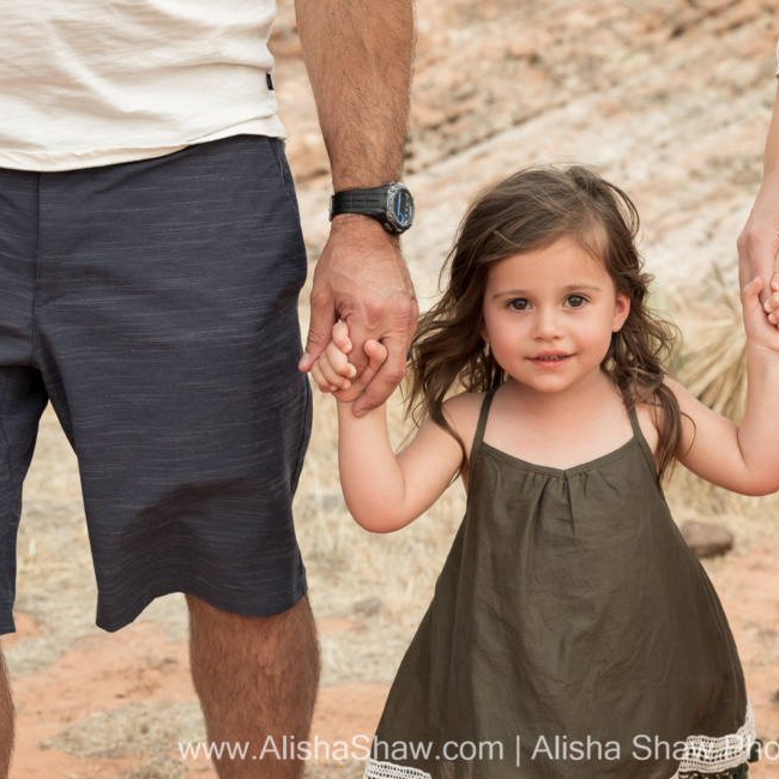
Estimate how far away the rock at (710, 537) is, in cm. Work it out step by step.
Edge pixels: (683, 537), (734, 537)
Physical size ≈ 19.0 cm
Size in the image = 734 − 683 = 51 px
Focal length ≈ 1240 px
Distance from the camera = focal length × physical size ÷ size in the image = 1240 × 19.0 ÷ 51 = 462.0 cm
